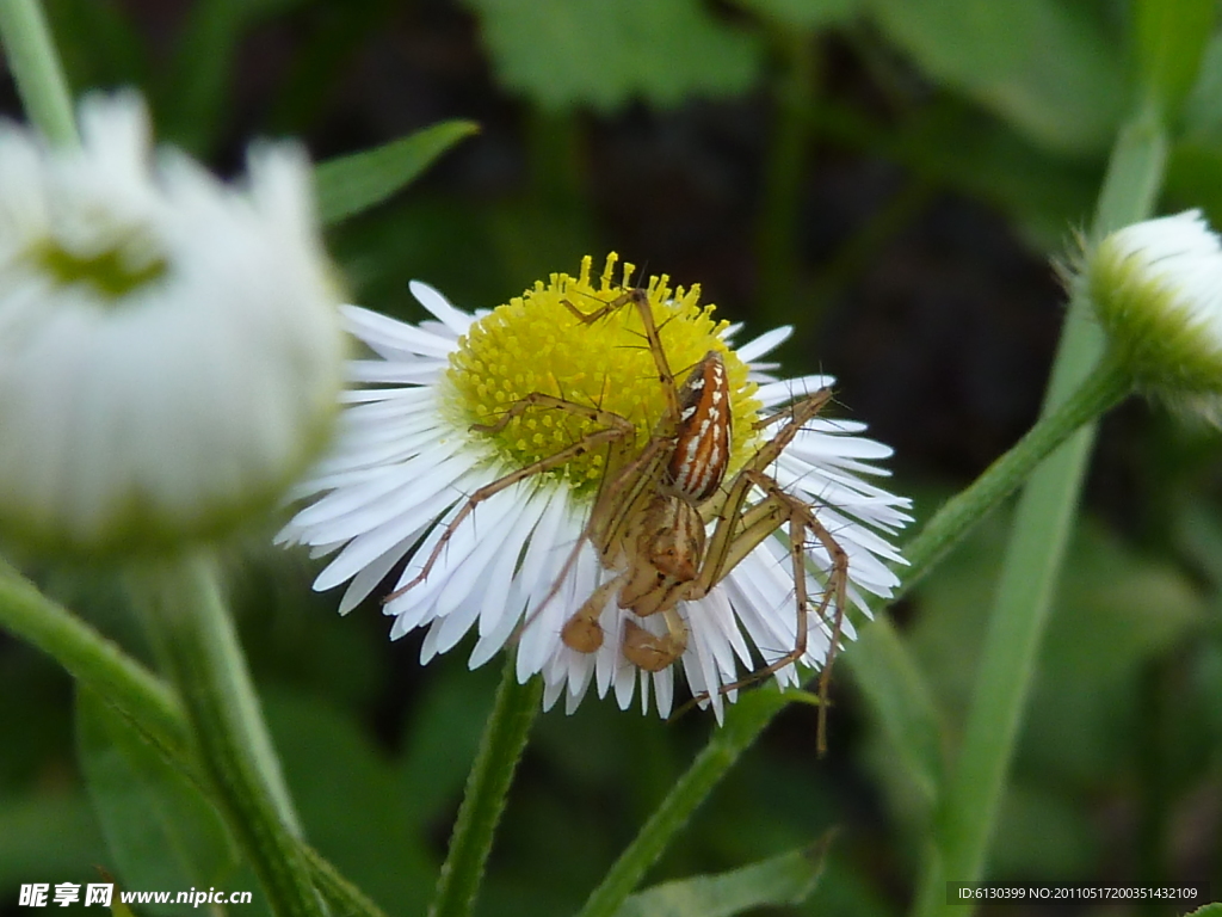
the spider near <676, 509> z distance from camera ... 5.9 cm.
